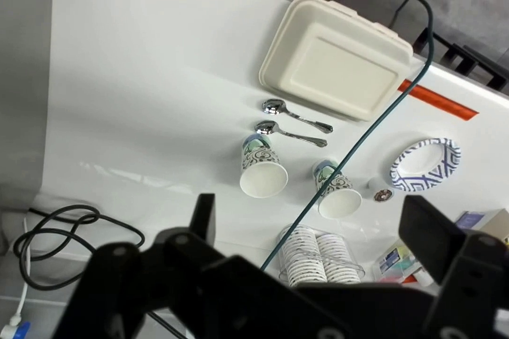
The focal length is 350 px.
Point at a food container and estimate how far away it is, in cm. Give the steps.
Position in the image: (338, 71)
Edges: (275, 34), (397, 88)
Apparent size = √((397 - 275)² + (88 - 34)²) = 133 px
Actual size ≈ 21.7 cm
Depth = focal length × actual size / apparent size = 350 × 21.7 / 133 = 57.1 cm
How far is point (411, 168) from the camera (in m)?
0.76
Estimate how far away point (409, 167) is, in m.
0.76
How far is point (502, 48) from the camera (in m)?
1.45
